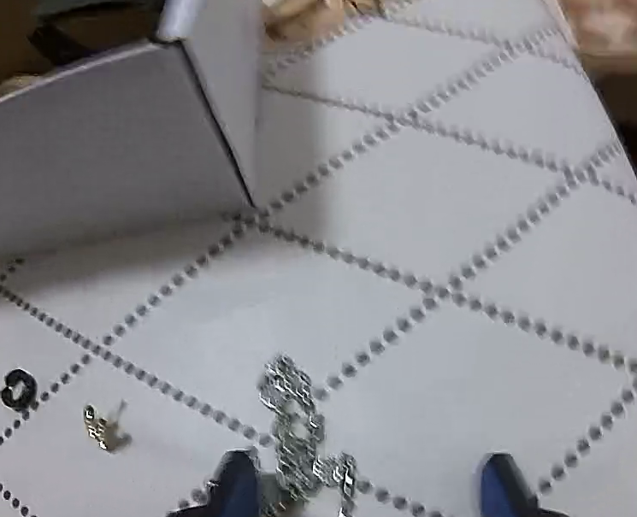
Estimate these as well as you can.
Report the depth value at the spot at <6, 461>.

about 14.1 cm

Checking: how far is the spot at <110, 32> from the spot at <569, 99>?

about 20.3 cm

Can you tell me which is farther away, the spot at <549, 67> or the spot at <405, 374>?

the spot at <549, 67>

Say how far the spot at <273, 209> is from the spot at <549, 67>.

about 12.1 cm

